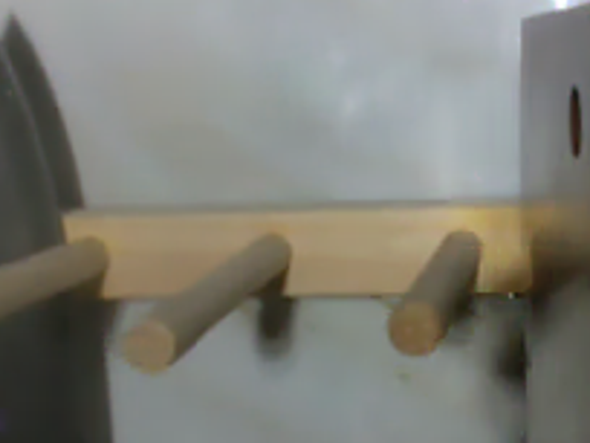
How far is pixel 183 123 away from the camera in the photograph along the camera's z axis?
31.1 cm

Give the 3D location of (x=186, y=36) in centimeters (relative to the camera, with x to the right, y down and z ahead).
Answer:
(-2.5, -4.3, 30.9)

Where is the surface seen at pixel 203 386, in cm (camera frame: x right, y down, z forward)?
(-2.2, 4.0, 31.8)

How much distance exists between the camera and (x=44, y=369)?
293 millimetres

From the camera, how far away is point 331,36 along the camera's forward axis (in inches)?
11.93

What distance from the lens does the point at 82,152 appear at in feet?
1.039

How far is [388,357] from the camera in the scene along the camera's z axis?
30.9 centimetres

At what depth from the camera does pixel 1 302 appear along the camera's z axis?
243 mm

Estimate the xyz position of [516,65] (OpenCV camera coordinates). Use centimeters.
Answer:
(5.0, -3.5, 29.6)

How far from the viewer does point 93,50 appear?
313mm

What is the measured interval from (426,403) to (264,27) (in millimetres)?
96

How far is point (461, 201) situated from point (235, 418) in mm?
76

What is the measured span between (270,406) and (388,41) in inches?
3.59

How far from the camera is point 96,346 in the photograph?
0.318 meters

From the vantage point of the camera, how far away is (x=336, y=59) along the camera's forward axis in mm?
303

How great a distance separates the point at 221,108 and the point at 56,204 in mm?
47
